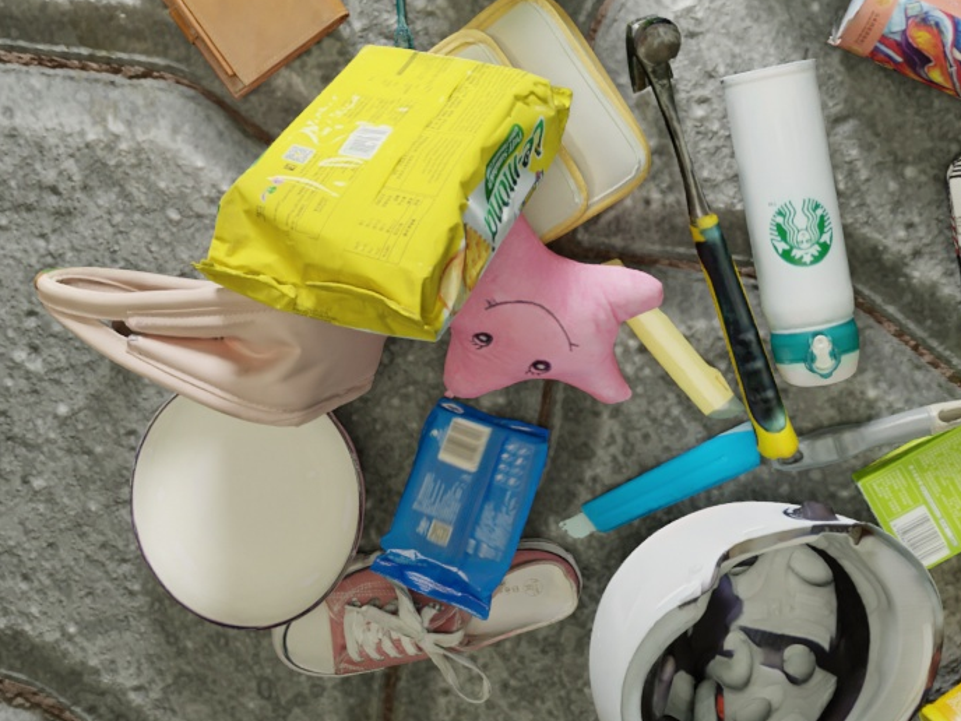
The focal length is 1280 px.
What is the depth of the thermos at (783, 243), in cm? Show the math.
Edges: (766, 66), (822, 385)
Physical span across the line of sight ≈ 22.8 cm
Span in the image = √((822 − 766)² + (385 − 66)²) = 324 px
Distance = focal length × physical span / span in the image = 1280 × 22.8 / 324 = 90.1 cm
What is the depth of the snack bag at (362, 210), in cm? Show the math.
Edges: (461, 58), (304, 316)
Physical span across the line of sight ≈ 18.9 cm
Span in the image = √((461 − 304)² + (316 − 58)²) = 302 px
Distance = focal length × physical span / span in the image = 1280 × 18.9 / 302 = 80.1 cm
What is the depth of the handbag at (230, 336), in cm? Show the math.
Edges: (35, 280), (370, 387)
Physical span across the line of sight ≈ 24.3 cm
Span in the image = √((370 − 35)² + (387 − 280)²) = 352 px
Distance = focal length × physical span / span in the image = 1280 × 24.3 / 352 = 88.4 cm
